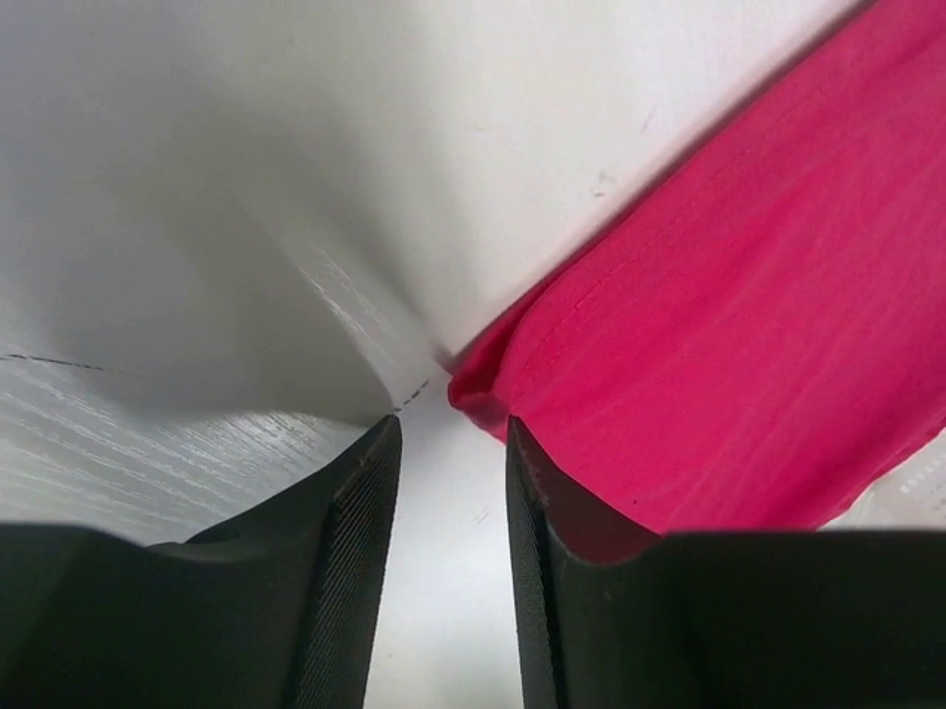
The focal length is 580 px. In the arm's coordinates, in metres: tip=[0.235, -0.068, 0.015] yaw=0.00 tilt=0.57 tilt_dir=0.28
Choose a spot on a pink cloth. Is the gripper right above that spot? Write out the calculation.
Pink cloth: pixel (730, 362)
Going straight down, the gripper lands at: (435, 406)
Gap right in the image: about 0.127 m
Gap up in the image: about -0.040 m (measured in the arm's xy plane; from this camera angle, the point appears above the landing spot)
Image right, in the arm's axes = (cos(yaw), sin(yaw)) = (cos(0.00), sin(0.00)) = (1.000, 0.000)
Image up, in the arm's axes = (-sin(yaw), cos(yaw)) = (0.000, 1.000)
Move = gap right * image right + gap up * image up = 0.127 * (1.000, 0.000) + (-0.040) * (0.000, 1.000) = (0.127, -0.040) m
Goal = tip + move = (0.235, -0.068) + (0.127, -0.040) = (0.362, -0.108) m
Length of the move = sqrt(0.127^2 + (-0.040)^2) = 0.133 m
Lined up (within 0.02 m)? 0.133 >= 0.02, so no
